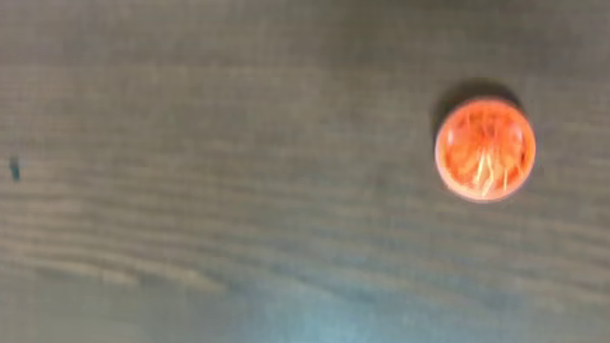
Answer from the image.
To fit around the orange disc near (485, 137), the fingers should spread 2.0 inches.
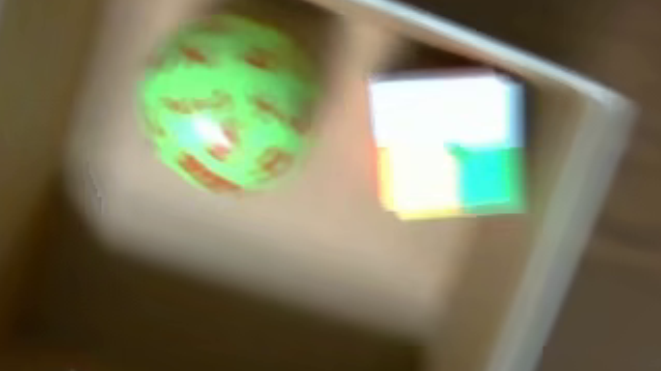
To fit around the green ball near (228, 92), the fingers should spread 2.3 inches.
